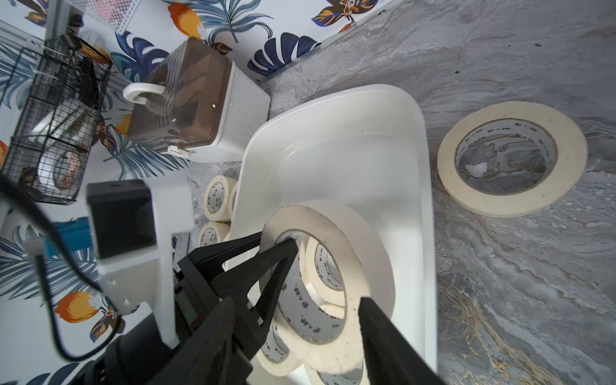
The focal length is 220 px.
Operator: Please give the horizontal and the vertical move that line up the jaws with the roll at x=516, y=119. In centimetres, please. Tell me briefly.
Robot: You point straight at the roll at x=516, y=119 after moving 23.7 cm right and 4.6 cm up.
Operator: Suppose you drive the end effector forward by 9.9 cm. Would you still come up short of the roll at x=516, y=119? Write 1 for yes and 0 for no.
Robot: 1
